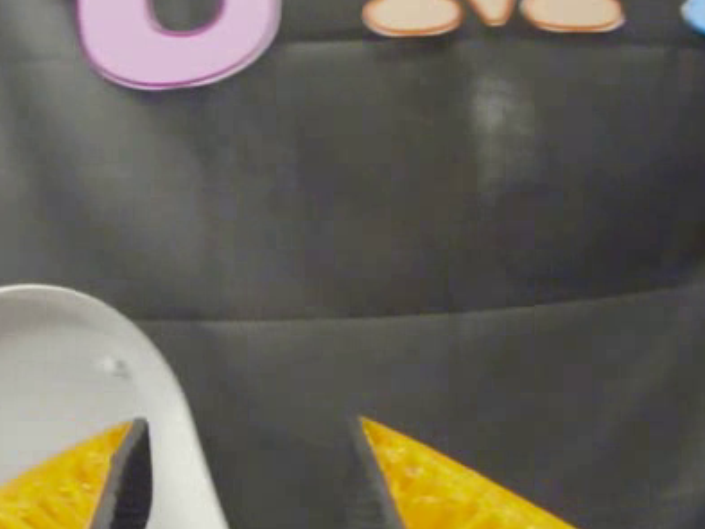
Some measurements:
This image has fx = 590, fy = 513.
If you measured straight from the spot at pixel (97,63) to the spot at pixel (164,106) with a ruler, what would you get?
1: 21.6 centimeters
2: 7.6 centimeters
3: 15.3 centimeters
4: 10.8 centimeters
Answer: 4
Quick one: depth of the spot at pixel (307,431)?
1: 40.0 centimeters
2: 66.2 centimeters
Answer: 2
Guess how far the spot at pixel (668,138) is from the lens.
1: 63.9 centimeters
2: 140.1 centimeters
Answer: 1
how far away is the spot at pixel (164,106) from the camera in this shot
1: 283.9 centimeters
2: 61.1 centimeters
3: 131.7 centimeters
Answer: 2
